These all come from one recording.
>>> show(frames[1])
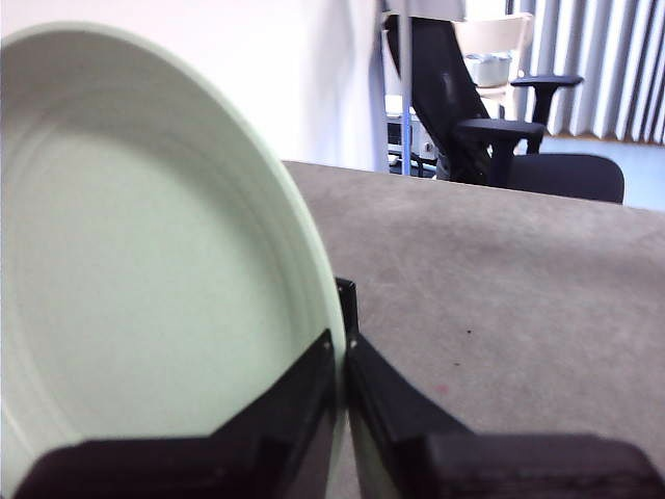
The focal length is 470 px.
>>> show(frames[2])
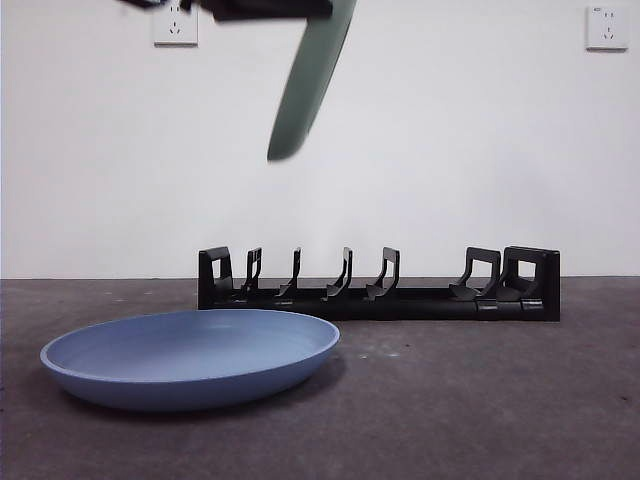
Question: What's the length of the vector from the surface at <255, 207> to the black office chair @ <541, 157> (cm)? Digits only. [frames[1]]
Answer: 173.0

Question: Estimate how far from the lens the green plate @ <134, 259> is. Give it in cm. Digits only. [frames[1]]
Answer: 16.2

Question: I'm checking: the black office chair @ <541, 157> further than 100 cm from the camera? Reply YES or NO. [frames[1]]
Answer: YES.

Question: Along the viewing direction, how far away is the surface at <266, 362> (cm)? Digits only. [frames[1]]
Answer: 15.7

